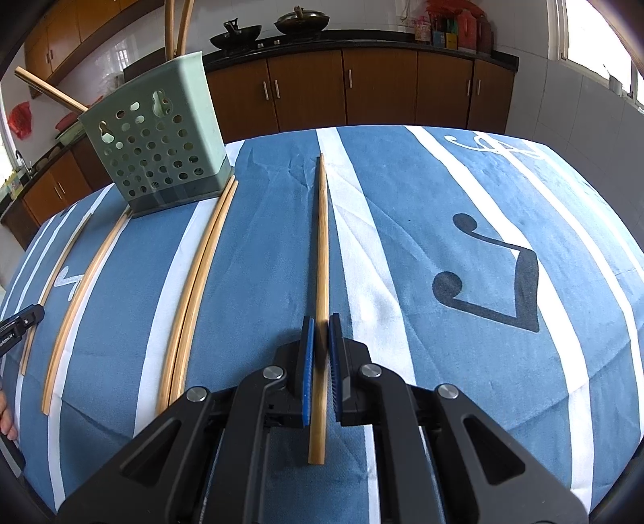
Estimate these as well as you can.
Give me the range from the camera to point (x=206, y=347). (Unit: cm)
Looks like 12.7 cm.

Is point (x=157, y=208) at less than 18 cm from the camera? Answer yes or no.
No.

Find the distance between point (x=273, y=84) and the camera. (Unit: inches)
Around 40.4 in.

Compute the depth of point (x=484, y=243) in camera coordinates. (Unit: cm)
About 16.0 cm.

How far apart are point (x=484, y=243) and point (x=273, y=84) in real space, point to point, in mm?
Just about 1300 mm.

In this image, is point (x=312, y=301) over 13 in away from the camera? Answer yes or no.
No.

